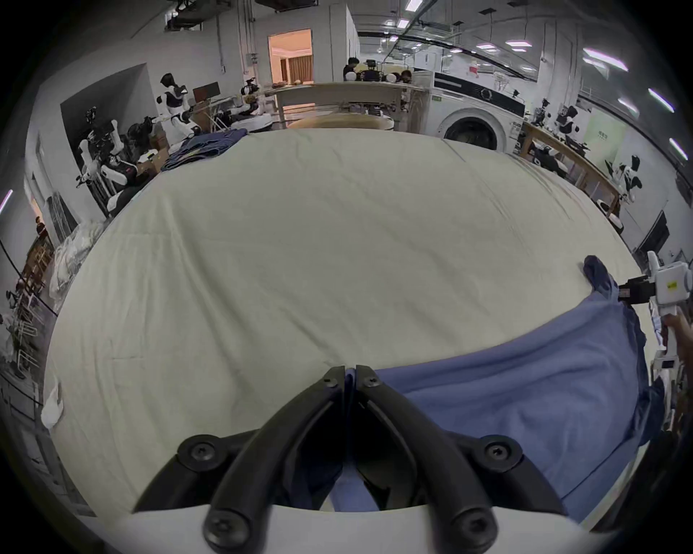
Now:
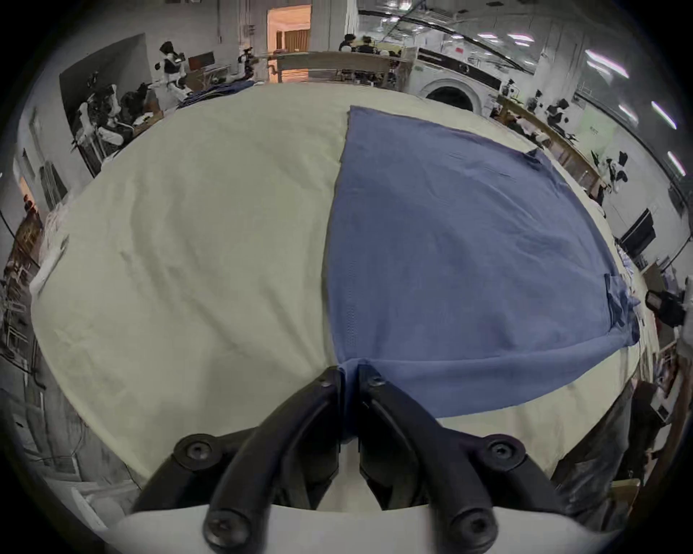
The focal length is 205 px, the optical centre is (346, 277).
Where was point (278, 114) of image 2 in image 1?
[254, 248]
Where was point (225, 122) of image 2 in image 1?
[183, 254]
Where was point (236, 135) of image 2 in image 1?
[192, 322]
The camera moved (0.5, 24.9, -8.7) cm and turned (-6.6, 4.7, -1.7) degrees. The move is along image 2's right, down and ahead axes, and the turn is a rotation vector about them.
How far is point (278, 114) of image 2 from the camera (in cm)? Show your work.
In image 1: (254, 248)
Lens distortion: too large to triangulate
Estimated depth ≈ 29.7 cm
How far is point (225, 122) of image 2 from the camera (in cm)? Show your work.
In image 1: (183, 254)
Lens distortion: too large to triangulate
Estimated depth ≈ 28.4 cm
